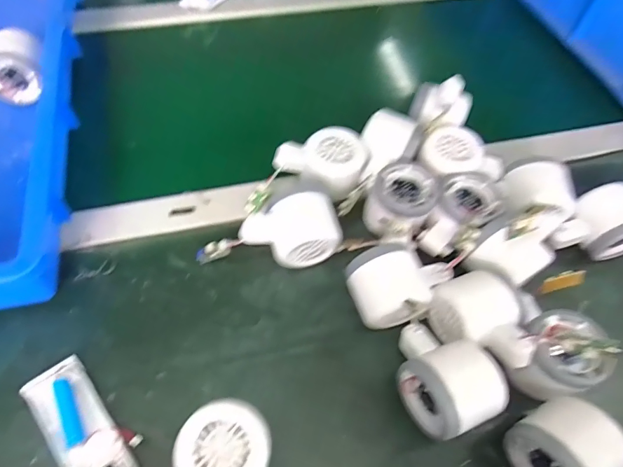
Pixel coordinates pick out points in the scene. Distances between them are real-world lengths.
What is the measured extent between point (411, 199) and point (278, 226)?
0.123 m

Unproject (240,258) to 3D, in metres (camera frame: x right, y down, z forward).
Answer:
(-0.068, 0.024, 0.385)

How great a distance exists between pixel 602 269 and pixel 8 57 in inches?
24.67

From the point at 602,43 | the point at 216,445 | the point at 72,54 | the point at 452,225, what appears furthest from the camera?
the point at 602,43

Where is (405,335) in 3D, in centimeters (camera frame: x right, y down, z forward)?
(7.5, 8.3, 33.9)

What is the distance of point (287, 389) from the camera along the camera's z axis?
0.328m

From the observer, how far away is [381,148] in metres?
0.426

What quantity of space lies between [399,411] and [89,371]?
0.246m

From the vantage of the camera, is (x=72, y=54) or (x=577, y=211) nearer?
(x=577, y=211)

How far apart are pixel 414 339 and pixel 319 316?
0.083 meters

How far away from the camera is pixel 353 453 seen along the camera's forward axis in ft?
1.002

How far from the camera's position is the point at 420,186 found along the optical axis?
1.281ft

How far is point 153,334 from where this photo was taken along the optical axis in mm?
339

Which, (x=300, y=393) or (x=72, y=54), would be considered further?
(x=72, y=54)

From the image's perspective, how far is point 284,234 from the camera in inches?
14.23

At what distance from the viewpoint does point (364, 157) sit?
0.403m

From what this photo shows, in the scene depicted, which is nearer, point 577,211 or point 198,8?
point 577,211

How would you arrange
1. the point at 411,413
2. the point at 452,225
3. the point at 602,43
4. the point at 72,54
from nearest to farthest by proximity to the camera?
the point at 411,413 → the point at 452,225 → the point at 72,54 → the point at 602,43

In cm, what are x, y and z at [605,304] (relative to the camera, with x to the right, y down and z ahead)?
(26.8, 6.6, 39.7)

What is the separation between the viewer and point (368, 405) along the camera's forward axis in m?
0.324

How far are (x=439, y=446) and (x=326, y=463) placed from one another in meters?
0.086

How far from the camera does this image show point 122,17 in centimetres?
57.5

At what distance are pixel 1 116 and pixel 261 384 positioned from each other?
402 millimetres
